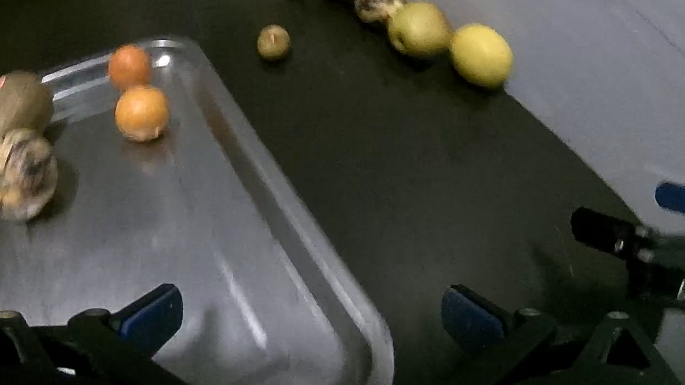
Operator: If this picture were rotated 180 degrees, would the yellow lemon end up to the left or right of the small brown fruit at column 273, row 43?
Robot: left
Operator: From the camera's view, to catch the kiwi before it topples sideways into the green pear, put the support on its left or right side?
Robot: right
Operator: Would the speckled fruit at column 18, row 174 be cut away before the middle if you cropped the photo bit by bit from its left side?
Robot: yes
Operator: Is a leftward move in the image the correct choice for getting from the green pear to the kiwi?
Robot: yes
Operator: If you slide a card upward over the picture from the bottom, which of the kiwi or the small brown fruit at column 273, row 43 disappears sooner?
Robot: the kiwi
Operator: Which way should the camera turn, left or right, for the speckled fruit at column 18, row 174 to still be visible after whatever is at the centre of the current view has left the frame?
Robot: left
